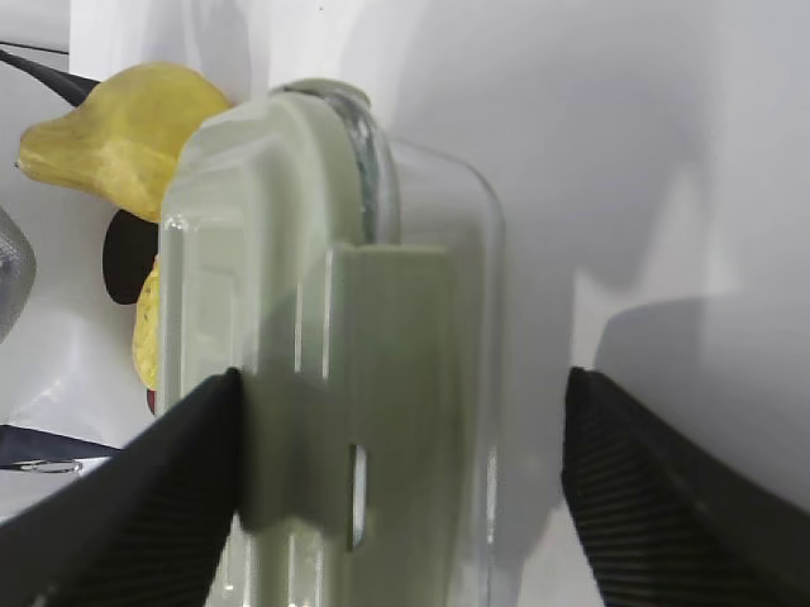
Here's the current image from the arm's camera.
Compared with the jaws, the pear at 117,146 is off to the left.
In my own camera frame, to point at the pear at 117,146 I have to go up.
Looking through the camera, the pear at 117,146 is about 10.8 inches away.
